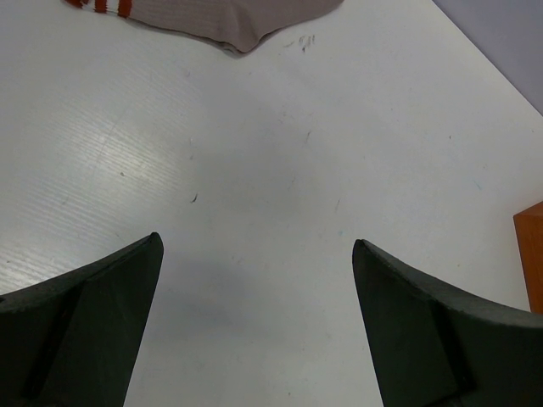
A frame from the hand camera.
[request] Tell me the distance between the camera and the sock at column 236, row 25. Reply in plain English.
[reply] As far as I can tell, the sock at column 236, row 25 is 32.9 cm from the camera.
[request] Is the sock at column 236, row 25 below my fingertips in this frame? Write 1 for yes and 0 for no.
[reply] 0.
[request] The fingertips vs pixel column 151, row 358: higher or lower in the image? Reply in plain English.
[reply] The fingertips are higher in the image.
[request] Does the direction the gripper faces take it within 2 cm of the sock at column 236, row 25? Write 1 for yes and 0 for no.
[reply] 0
